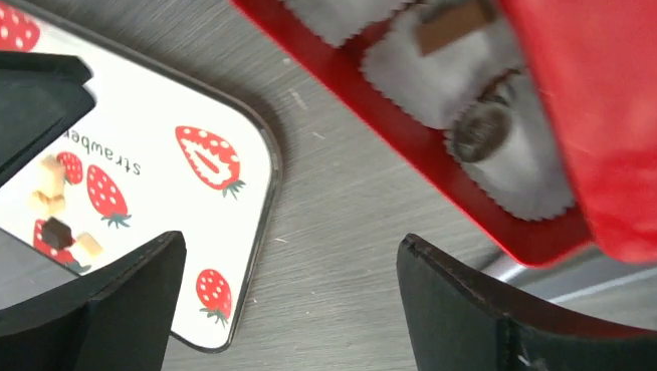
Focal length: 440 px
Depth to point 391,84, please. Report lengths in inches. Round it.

10in

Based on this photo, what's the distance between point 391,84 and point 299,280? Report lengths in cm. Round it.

18cm

